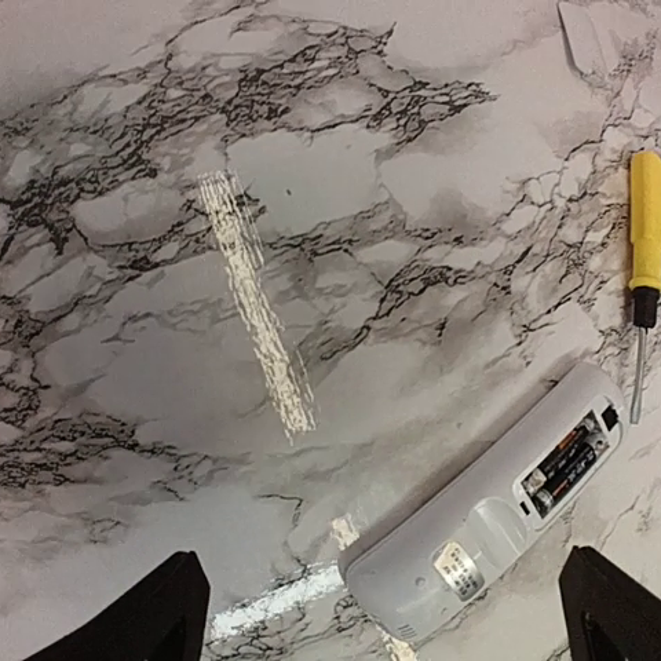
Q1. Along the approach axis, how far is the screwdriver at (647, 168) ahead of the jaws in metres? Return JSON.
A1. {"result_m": 0.168}

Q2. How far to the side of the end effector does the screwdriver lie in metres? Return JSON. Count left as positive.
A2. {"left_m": -0.144}

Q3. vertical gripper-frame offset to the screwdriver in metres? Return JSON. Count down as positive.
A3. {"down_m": -0.085}

